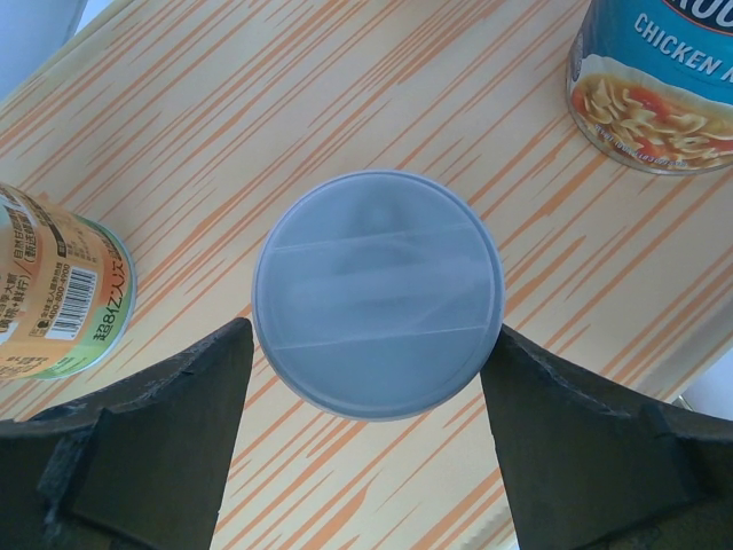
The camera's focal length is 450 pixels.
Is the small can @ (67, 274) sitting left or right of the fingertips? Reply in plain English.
To center on the small can @ (67, 274), the arm must translate left.

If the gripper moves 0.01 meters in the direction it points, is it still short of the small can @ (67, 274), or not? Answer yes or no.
Yes

